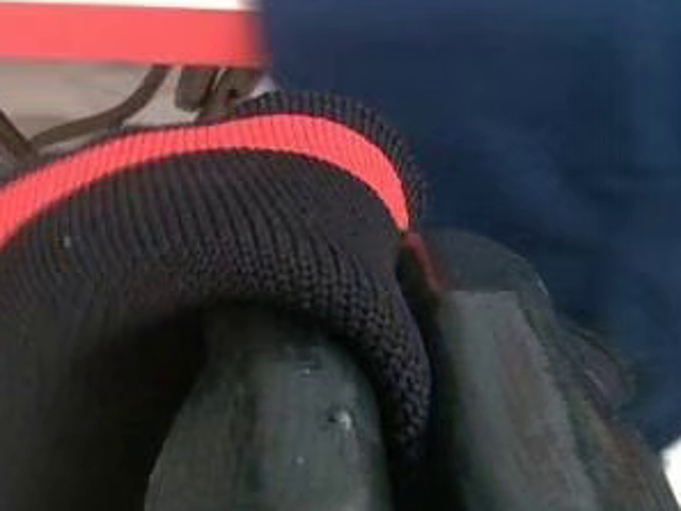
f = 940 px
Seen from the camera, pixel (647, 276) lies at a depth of 214 millimetres.
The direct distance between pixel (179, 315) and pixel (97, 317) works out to 7 millimetres.
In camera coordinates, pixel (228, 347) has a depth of 68 millimetres.
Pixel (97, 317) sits 72 millimetres from the camera.
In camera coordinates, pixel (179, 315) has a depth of 71 millimetres.
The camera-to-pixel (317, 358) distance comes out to 66 millimetres.
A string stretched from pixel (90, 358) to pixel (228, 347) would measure 12 millimetres.
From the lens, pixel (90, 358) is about 73 millimetres away.
